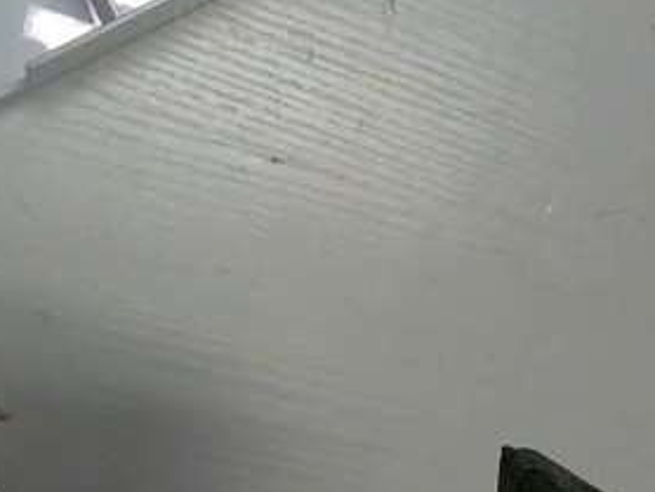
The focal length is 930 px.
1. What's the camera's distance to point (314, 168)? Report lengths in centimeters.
Estimated at 25.6 cm.
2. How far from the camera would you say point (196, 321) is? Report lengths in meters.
Roughly 0.251 m.
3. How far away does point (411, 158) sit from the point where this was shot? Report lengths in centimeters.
Somewhere near 26.3 cm.
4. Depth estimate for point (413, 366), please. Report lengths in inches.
That's 10.5 in.
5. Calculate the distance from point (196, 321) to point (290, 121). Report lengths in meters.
That's roughly 0.059 m.
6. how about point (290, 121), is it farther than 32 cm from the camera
no
